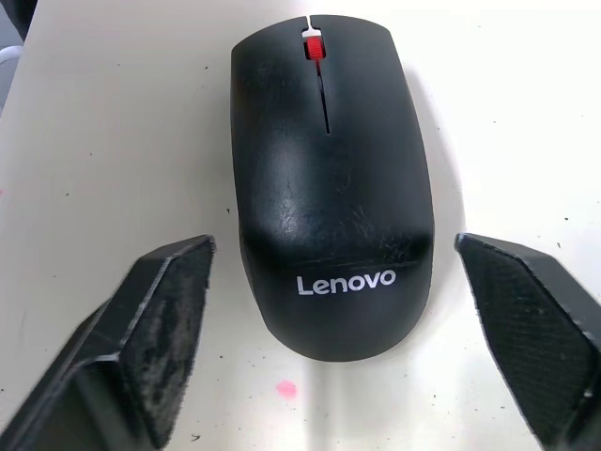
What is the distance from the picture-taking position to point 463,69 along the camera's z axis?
14.1 cm

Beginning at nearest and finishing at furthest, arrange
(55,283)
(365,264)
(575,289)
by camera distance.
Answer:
(575,289)
(365,264)
(55,283)

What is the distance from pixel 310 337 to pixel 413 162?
59 mm

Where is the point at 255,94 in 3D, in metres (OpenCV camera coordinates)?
(-0.014, -0.041, 0.118)

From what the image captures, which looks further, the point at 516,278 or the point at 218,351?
the point at 218,351

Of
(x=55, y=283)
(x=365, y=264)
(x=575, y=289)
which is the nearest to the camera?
(x=575, y=289)

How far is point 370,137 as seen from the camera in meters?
0.108

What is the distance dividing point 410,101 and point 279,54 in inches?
1.81

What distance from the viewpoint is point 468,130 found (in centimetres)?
13.4

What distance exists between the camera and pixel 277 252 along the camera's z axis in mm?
100

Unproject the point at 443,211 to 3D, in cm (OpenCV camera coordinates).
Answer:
(5.0, -0.4, 12.6)

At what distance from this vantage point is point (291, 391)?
11.2cm

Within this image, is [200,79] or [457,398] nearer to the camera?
[457,398]

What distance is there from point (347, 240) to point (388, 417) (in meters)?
0.057

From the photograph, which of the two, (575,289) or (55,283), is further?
(55,283)

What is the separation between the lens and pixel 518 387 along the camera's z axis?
0.075 m

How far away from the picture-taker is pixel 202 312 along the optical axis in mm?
85

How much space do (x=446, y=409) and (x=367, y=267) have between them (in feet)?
0.173

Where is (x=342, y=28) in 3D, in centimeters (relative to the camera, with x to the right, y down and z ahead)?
(1.5, -6.4, 12.1)

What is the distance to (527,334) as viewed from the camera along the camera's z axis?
0.071 metres

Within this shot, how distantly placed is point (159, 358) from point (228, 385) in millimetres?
55

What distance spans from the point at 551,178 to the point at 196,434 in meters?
0.144

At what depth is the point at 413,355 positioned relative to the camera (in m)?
0.113
